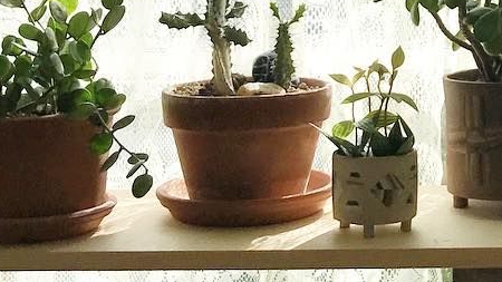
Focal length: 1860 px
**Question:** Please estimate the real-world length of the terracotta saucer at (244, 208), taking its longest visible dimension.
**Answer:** Approximately 16.5 centimetres.

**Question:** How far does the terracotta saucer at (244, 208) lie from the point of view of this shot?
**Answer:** Approximately 180.6 centimetres.

